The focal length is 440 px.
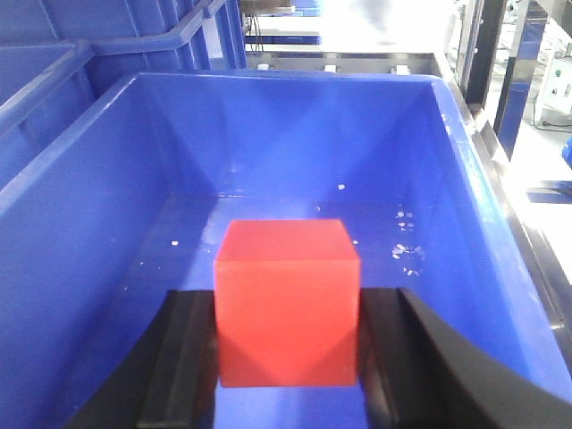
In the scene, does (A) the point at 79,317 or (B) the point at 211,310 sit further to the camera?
(A) the point at 79,317

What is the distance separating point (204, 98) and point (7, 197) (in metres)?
0.247

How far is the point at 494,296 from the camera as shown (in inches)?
10.16

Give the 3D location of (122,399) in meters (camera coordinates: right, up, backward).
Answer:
(-0.028, -0.034, -0.076)

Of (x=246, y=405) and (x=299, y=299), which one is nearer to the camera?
(x=299, y=299)

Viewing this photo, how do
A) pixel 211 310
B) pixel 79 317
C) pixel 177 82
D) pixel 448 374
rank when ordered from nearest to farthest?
pixel 448 374 → pixel 211 310 → pixel 79 317 → pixel 177 82

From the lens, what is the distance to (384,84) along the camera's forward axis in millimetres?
487

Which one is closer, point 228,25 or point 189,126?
point 189,126

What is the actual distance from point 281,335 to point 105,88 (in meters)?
0.514

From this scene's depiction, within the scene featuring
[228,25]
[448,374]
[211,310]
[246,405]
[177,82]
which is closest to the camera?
[448,374]

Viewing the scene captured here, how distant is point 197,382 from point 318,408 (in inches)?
12.56

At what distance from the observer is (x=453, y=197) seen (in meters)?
0.356

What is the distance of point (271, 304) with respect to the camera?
0.106 metres

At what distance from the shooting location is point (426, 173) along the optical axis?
45.6 centimetres

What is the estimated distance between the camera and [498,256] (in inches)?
10.45

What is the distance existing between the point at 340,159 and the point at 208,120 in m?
0.166

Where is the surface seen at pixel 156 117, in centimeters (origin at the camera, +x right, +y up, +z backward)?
(-15.7, 10.0, -53.4)

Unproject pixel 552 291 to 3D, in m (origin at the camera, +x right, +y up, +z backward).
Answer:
(0.241, -0.083, -0.409)

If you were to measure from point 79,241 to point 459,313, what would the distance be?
1.067 feet

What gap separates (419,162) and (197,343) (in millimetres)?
436

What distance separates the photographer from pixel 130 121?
48.6 centimetres

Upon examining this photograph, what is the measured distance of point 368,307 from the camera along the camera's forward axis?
4.13 inches

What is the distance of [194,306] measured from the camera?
10.5cm
